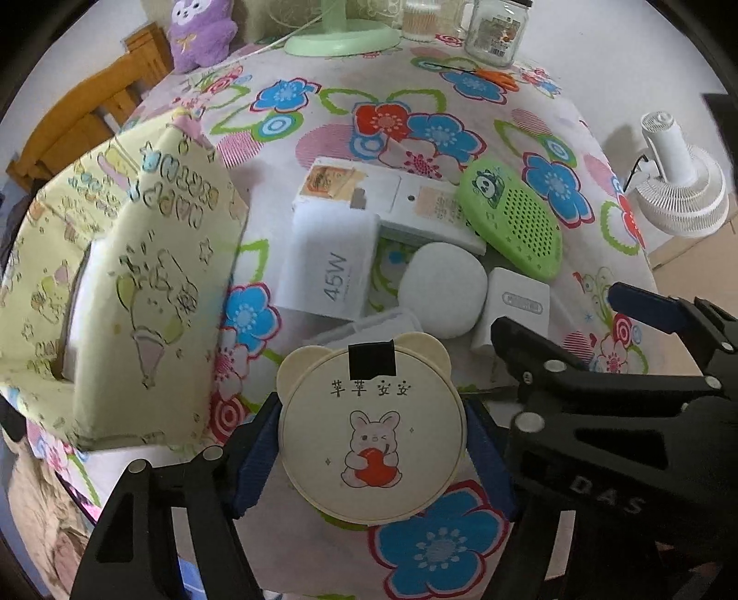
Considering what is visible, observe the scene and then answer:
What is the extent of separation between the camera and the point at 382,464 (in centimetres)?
9.8

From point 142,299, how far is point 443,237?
0.15 metres

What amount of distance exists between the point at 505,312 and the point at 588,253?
0.410ft

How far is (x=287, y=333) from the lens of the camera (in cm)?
15.7

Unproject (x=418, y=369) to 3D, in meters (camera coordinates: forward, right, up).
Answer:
(0.108, 0.018, -0.018)

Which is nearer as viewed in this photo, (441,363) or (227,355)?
(441,363)

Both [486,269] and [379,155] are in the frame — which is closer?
[486,269]

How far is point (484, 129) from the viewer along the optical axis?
0.685 ft

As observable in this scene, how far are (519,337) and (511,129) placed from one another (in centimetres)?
24.3

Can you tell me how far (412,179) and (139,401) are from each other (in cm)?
18.8

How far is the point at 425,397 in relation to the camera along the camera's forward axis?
0.10 meters

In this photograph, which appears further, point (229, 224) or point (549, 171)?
point (549, 171)

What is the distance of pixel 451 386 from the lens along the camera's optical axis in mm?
107

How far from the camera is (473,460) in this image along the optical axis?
0.10m

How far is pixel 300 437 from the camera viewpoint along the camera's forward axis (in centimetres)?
9.8

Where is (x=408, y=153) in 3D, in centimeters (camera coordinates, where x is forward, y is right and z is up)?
(19.1, 2.9, 13.0)

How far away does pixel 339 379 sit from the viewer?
0.10 m

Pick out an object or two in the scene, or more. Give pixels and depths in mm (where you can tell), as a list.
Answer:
- white fan (678,184)
- green panda case (512,216): 156 mm
- white square plug (514,309): 139 mm
- purple plush (199,30)
- yellow gift bag (120,286)
- white round puck (442,288): 148 mm
